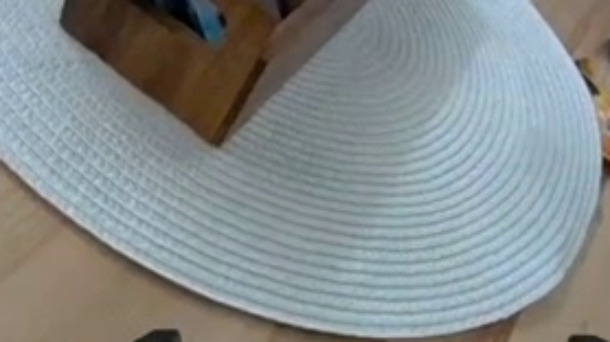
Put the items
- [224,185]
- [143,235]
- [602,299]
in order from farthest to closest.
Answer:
[602,299]
[224,185]
[143,235]

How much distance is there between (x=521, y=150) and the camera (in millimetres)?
379

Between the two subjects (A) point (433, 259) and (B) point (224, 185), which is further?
(A) point (433, 259)

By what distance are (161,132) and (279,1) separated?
0.275 ft

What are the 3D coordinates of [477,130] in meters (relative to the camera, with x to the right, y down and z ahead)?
(0.090, -0.020, 0.372)

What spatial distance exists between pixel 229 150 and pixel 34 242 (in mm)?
88

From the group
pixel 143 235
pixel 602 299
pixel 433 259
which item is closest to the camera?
pixel 143 235

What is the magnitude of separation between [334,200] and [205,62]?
3.04 inches

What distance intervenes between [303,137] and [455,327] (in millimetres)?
104

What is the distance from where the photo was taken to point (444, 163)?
13.55 inches

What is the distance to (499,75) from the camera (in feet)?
1.35

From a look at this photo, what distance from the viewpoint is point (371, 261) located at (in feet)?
0.94

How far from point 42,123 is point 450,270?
17.3 centimetres

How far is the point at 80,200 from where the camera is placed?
0.25 metres

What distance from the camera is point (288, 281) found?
0.863ft

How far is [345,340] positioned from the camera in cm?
25.9

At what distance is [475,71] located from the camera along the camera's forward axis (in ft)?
1.32

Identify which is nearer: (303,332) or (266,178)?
(303,332)

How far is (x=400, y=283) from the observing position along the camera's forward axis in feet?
0.94

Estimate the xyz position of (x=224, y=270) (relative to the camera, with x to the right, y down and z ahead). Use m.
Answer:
(-0.029, 0.036, 0.254)

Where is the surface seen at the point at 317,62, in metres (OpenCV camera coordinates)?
(0.006, -0.051, 0.347)

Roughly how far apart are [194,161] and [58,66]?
0.06 metres
